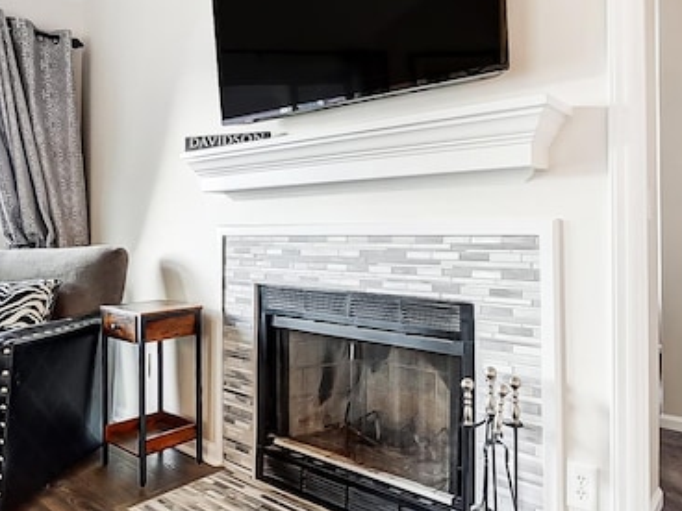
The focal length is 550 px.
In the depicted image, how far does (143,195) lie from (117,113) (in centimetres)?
50

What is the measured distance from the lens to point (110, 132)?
2.97 meters

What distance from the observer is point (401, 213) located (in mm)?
1695

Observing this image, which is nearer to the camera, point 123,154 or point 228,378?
point 228,378

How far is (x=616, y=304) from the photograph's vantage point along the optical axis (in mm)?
1251

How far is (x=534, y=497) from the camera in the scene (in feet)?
4.60

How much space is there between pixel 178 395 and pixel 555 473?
1713 mm

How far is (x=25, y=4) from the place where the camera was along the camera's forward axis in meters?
3.02

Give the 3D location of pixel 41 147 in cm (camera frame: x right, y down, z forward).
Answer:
(-148, -54, 290)

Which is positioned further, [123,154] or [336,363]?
[123,154]

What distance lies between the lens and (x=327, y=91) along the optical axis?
5.89 feet

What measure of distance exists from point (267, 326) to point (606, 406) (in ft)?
4.20

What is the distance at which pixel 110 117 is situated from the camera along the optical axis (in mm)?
2966

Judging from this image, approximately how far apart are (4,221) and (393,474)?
7.42 ft

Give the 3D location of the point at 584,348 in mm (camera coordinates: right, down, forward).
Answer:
(610, 234, 1322)

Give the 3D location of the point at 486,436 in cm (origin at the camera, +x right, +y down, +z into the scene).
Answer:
(39, 48, 141)

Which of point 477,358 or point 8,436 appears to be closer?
point 477,358

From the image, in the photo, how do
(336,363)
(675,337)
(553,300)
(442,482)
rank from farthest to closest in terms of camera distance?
(675,337), (336,363), (442,482), (553,300)

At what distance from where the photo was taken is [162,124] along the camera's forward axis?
8.63 ft

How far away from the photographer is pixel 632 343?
48.8 inches

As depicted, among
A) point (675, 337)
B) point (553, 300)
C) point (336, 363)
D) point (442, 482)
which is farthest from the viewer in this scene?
point (675, 337)

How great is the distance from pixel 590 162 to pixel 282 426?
1.47 meters

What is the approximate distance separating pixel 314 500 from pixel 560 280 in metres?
1.19
